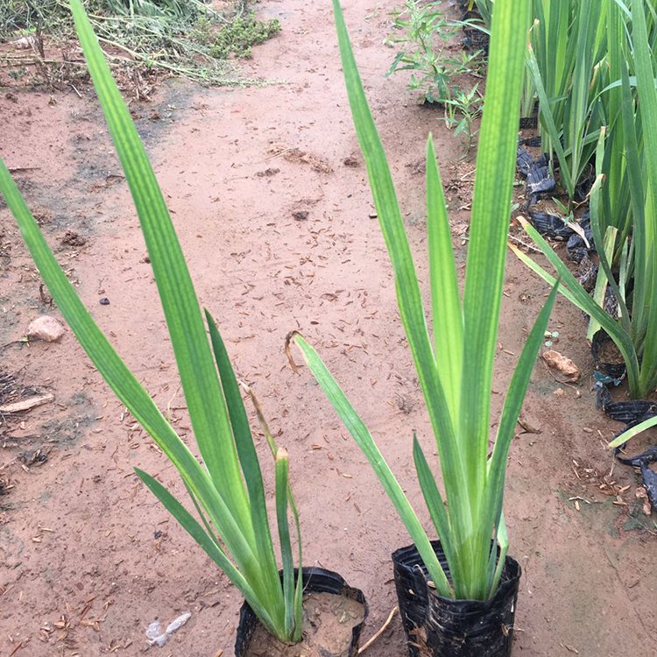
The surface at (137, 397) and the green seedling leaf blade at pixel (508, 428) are 27.6 centimeters apart.
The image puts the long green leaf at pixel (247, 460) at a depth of 74.3 centimeters.
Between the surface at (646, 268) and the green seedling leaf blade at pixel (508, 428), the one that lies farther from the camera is the surface at (646, 268).
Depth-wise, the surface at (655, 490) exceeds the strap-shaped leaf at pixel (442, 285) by 31.3 centimeters.
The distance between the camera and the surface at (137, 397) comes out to 69.2 centimeters.
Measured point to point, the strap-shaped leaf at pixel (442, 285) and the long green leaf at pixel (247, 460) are 20.1 centimeters apart.
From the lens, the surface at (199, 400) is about 69.7 centimeters away.
